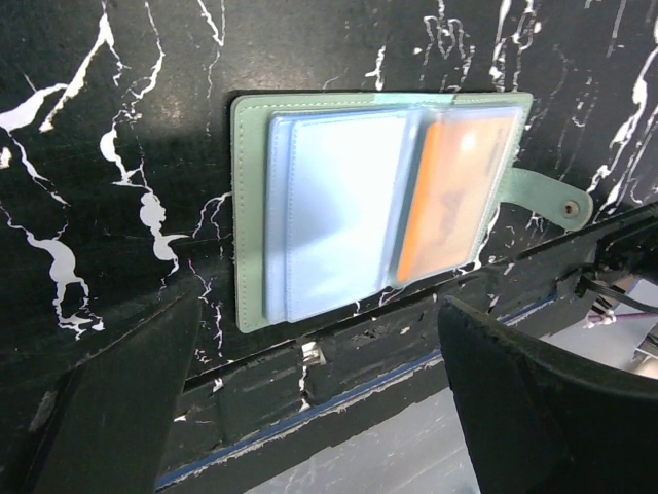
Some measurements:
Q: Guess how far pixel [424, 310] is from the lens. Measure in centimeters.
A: From the viewpoint of this photo, pixel [424, 310] is 27.2 cm away.
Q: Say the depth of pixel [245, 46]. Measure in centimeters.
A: Measured from the camera, pixel [245, 46] is 12.9 cm away.
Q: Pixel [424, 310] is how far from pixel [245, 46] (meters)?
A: Measured in 3D, the distance from pixel [245, 46] to pixel [424, 310] is 0.201 m.
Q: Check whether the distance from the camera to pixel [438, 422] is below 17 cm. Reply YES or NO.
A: NO.
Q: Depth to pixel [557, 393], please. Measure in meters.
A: The range from the camera to pixel [557, 393] is 0.071 m.
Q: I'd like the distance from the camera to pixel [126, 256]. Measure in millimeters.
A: In this image, the depth of pixel [126, 256] is roughly 146 mm.
